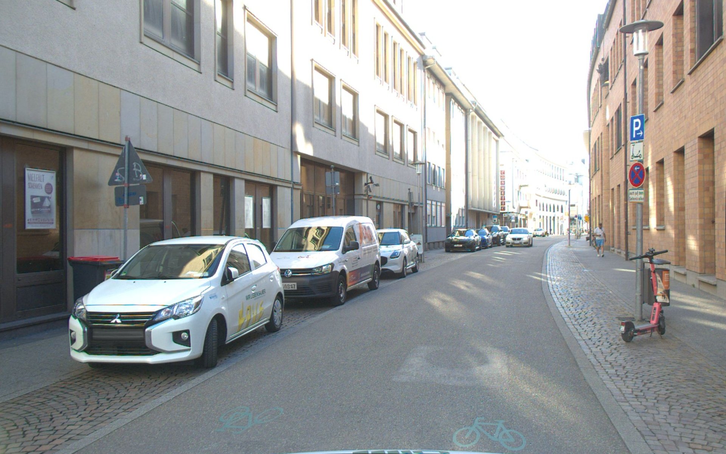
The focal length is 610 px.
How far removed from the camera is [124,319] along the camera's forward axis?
659 cm

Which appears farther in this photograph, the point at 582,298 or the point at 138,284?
the point at 582,298

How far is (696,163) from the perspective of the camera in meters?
15.2

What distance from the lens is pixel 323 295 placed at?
1202cm

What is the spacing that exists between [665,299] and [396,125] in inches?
1001

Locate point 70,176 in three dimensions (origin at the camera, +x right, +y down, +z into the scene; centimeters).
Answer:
(-483, -73, 990)

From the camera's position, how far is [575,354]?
24.7 ft

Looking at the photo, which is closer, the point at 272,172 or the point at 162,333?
the point at 162,333

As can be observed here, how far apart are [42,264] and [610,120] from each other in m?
32.8

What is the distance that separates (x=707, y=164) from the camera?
48.3 feet

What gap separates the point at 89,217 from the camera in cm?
1016

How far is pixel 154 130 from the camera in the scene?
12108 mm

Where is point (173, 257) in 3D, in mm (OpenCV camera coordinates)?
(-2888, 482, 9015)

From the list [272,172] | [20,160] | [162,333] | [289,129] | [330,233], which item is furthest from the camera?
[289,129]

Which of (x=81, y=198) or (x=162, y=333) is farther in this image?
(x=81, y=198)

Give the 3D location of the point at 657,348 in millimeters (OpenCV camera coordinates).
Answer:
(3848, 1585, 8140)

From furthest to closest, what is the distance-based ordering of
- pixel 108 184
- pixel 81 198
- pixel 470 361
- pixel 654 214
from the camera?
pixel 654 214, pixel 108 184, pixel 81 198, pixel 470 361

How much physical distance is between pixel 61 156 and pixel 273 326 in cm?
438

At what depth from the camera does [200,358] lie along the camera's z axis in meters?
6.79

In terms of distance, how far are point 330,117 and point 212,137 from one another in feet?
32.0

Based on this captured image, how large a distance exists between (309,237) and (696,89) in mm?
10194

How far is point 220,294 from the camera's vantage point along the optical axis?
24.1ft

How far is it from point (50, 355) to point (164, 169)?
18.2 feet
